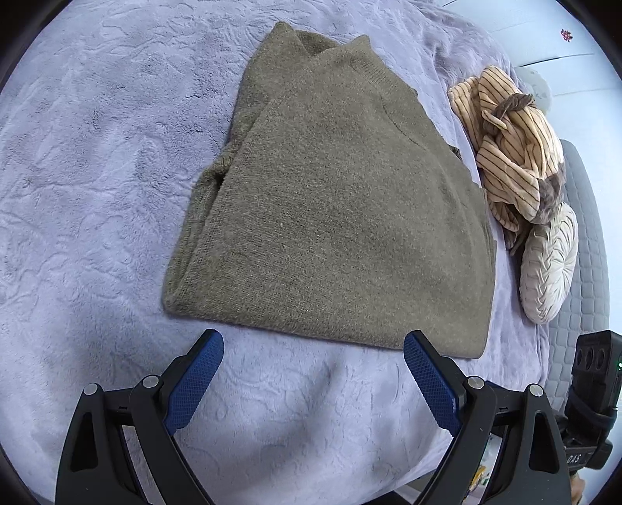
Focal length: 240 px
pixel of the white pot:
Not found
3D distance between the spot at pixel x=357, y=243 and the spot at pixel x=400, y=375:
5.3 inches
